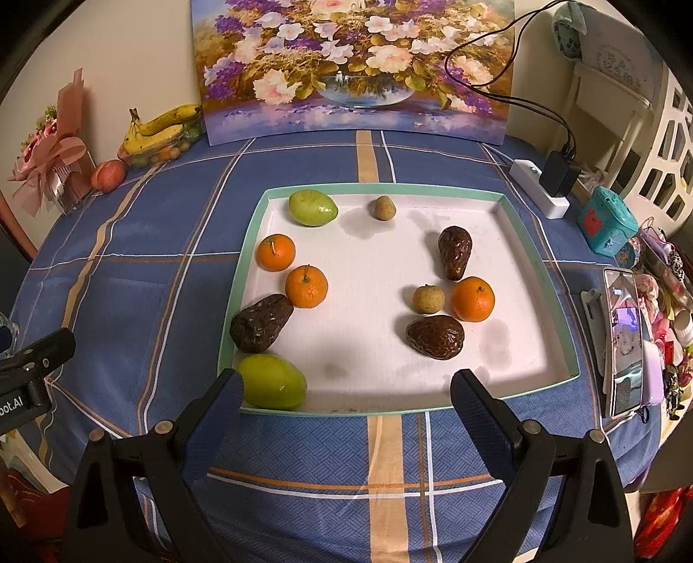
Is it the case that the flower painting near (355, 70) is closer to the camera than the point at (170, 267)?
[A] No
[B] Yes
Answer: [A]
Tell me how far into the scene the power strip near (540, 187) sits, measured from the camera.
[A] 16.3 centimeters
[B] 29.6 centimeters
Answer: [B]
What's the camera's distance to the point at (124, 252)?
[A] 16.0 centimeters
[B] 9.3 centimeters
[C] 27.7 centimeters
Answer: [C]
Quick one: depth of the point at (228, 91)?
[A] 18.1 centimeters
[B] 121.1 centimeters
[C] 64.3 centimeters
[D] 34.1 centimeters
Answer: [D]
Please tell me the depth of the point at (216, 259) as seen from the camera.
[A] 7.5 centimeters
[B] 26.2 centimeters
[C] 14.1 centimeters
[D] 4.0 centimeters
Answer: [B]
Camera distance of the point at (540, 140)?
[A] 87.5 centimeters
[B] 21.6 centimeters
[C] 43.5 centimeters
Answer: [C]
